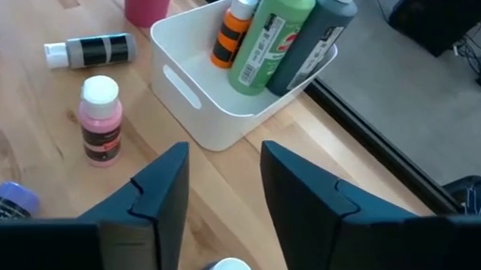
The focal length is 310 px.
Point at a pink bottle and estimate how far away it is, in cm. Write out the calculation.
Location: (101, 107)
Opposite edges: (80, 121), (120, 121)
Apparent span = 120 - 80 = 40 px
Real span ≈ 3.1 cm
Distance = focal length × real span / apparent span = 310 × 3.1 / 40 = 24.0 cm
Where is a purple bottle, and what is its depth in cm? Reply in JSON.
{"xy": [12, 202], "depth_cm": 22.7}
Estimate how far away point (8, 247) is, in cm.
3.5
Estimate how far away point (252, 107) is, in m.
0.379
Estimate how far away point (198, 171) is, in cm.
31.5
